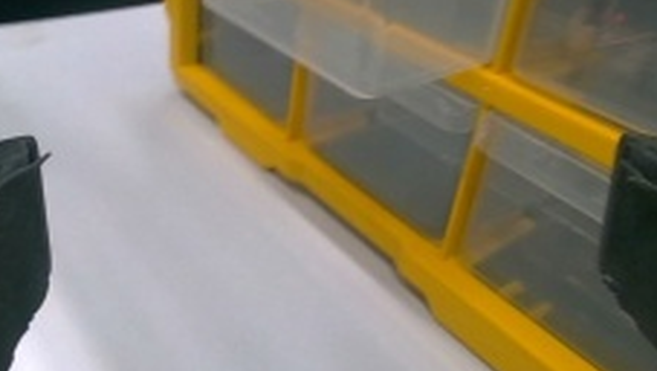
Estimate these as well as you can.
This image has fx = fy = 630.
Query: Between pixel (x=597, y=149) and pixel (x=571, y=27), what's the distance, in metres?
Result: Straight line: 0.043 metres.
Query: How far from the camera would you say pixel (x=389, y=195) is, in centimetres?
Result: Roughly 33.0 centimetres from the viewpoint.
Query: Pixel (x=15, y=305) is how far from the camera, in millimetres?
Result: The depth is 79 millimetres.
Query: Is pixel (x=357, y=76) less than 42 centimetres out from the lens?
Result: yes
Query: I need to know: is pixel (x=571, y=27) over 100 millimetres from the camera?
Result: yes
